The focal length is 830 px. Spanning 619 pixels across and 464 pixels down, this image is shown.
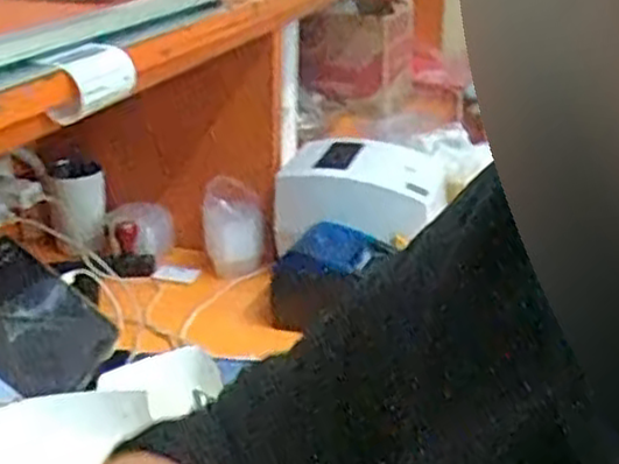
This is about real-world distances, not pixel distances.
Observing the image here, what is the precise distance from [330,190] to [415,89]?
3.163ft

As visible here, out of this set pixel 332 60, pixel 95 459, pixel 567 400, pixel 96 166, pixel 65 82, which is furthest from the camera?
pixel 332 60

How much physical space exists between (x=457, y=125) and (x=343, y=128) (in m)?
0.51

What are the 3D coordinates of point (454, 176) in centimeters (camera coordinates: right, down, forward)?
(20.9, -8.0, 120.1)

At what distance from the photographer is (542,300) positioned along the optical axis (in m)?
0.33

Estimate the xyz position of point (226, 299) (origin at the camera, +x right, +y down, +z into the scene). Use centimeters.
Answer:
(-10.9, 8.8, 110.1)

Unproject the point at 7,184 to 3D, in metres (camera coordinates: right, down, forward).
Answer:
(-0.397, -0.062, 1.109)

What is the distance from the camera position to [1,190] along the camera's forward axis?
1106 mm

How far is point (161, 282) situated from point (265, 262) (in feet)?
0.48

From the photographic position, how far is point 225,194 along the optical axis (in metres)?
1.12

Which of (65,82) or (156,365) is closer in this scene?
(65,82)

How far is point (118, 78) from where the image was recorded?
69.6 cm

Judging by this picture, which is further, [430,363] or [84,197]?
[84,197]

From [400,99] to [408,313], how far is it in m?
1.64

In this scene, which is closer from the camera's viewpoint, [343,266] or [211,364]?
[211,364]

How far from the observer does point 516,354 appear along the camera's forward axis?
334 mm

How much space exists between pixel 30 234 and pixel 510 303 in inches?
36.67

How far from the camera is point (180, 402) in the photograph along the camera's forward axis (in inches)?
35.98

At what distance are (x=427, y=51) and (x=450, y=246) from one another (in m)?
1.77

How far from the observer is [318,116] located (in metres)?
1.72

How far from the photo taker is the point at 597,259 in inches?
12.77

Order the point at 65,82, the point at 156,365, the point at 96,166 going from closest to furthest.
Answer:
the point at 65,82 → the point at 156,365 → the point at 96,166

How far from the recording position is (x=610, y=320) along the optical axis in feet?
1.08
